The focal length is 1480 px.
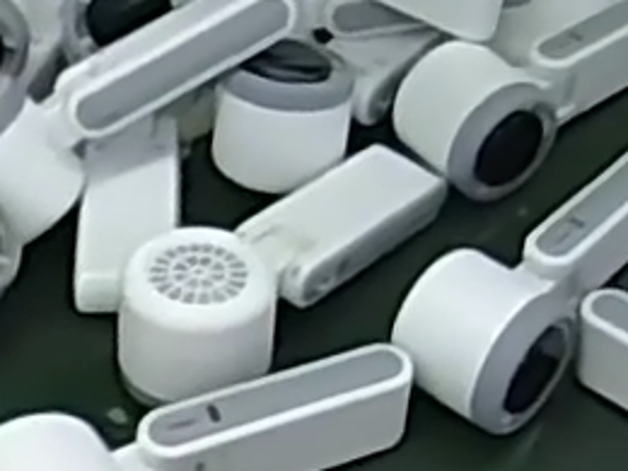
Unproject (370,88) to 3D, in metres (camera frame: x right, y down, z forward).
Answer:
(0.026, -0.068, 0.689)

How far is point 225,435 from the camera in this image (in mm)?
531

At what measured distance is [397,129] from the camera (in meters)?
0.664

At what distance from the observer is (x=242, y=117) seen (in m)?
0.659

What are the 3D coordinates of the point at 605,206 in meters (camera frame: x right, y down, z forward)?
(0.120, -0.012, 0.604)

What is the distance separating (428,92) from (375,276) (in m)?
0.088

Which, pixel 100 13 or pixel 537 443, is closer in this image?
pixel 537 443

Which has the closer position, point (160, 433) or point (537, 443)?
point (160, 433)

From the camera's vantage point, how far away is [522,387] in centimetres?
56.9

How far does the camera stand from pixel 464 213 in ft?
2.182

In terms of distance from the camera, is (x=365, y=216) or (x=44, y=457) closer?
(x=44, y=457)

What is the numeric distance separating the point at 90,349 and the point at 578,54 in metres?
0.254

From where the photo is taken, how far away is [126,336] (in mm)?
579

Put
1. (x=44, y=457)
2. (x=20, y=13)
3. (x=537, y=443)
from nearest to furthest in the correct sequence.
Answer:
(x=44, y=457), (x=537, y=443), (x=20, y=13)

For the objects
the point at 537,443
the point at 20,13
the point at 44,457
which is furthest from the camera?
the point at 20,13

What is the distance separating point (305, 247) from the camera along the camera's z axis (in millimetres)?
605

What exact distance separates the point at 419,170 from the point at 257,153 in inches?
2.79

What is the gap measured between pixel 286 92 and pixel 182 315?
0.416 ft

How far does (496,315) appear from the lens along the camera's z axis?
21.65 inches

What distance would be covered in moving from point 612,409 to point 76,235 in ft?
0.754

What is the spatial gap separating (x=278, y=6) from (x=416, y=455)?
0.194 metres

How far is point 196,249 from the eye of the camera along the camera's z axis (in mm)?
572

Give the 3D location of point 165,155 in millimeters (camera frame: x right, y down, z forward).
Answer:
(-63, -34, 654)
